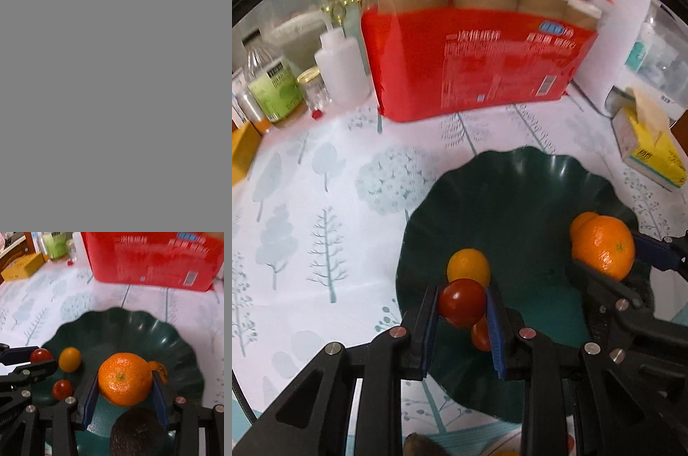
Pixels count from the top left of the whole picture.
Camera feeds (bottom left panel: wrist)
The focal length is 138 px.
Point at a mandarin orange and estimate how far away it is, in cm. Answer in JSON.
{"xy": [124, 378], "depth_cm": 9.8}
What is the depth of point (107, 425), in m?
0.151
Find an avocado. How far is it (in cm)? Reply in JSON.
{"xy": [137, 435], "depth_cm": 10.2}
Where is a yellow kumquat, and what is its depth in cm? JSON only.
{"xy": [69, 358], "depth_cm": 17.3}
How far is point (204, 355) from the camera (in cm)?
20.2
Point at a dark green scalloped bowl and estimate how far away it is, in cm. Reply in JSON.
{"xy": [115, 327], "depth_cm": 21.8}
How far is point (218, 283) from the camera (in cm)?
30.1
